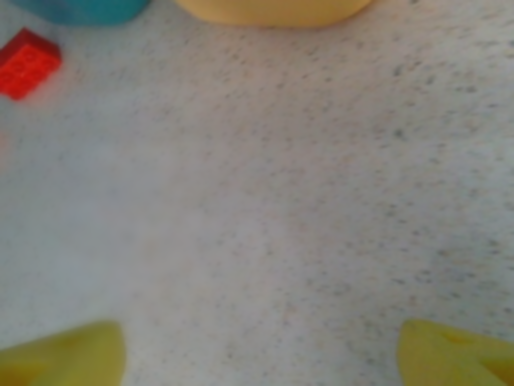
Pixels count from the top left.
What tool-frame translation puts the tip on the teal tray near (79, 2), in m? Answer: Left 0.12m, up 0.08m, forward 0.22m
